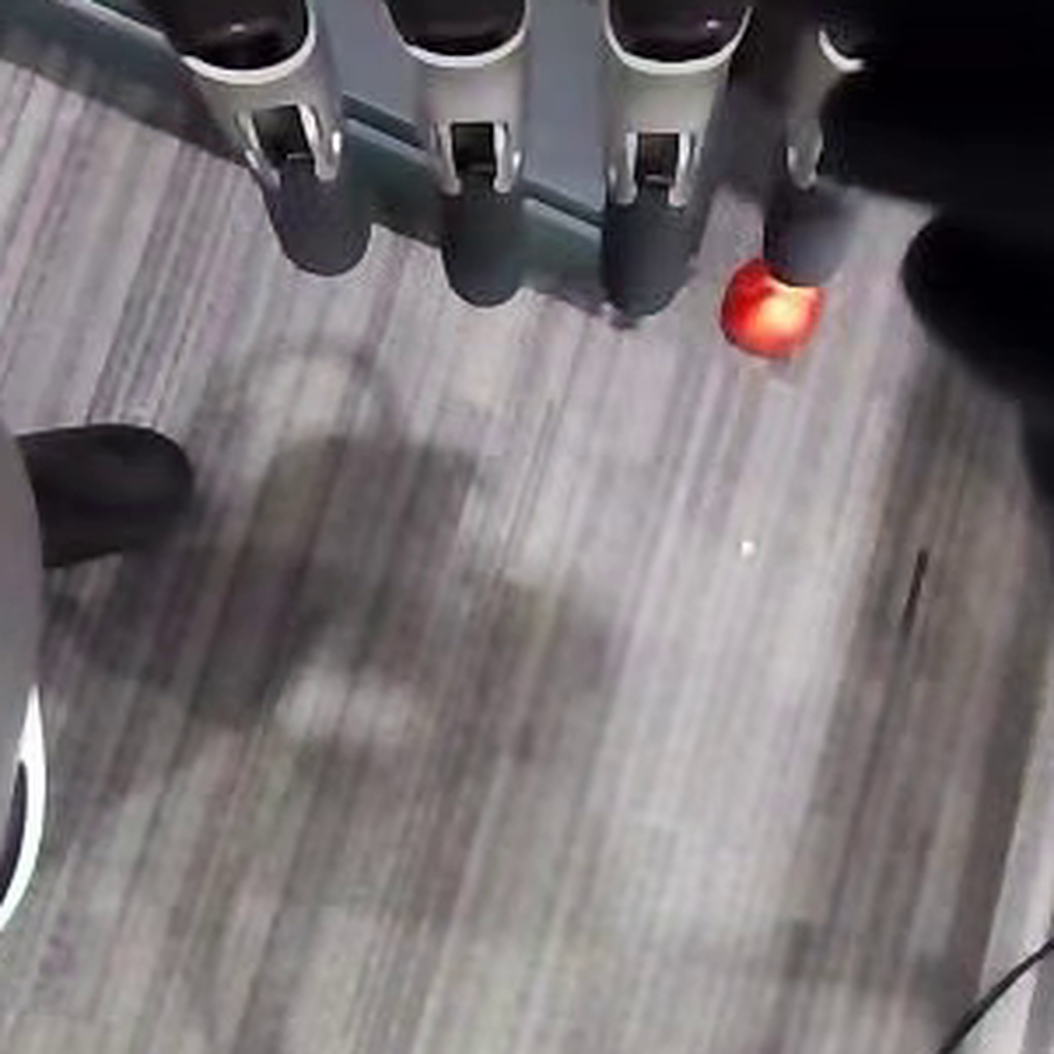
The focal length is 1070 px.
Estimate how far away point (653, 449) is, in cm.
68.7
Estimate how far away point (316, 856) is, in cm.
62.0
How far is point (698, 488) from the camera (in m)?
0.701
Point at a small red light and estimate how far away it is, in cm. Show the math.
Location: (772, 316)
Edge pixels: (725, 291), (809, 333)
Span in pixels = sqrt((809 - 725)**2 + (333 - 291)**2) = 94 px
Real span ~ 6.1 cm
Depth = focal length * real span / span in pixels = 1070 * 6.1 / 94 = 69.4 cm
